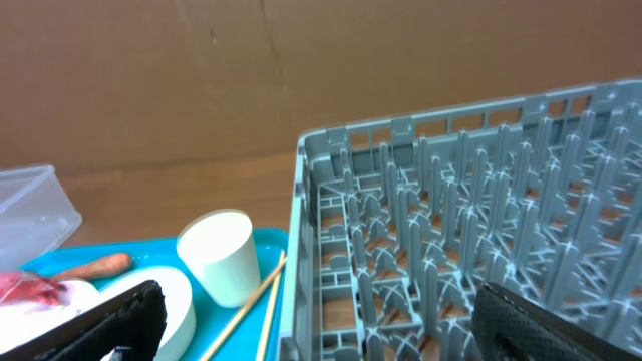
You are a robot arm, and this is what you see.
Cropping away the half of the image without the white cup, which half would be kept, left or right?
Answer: Left
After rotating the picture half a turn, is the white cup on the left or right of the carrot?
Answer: Left
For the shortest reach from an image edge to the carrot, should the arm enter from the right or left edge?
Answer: Left
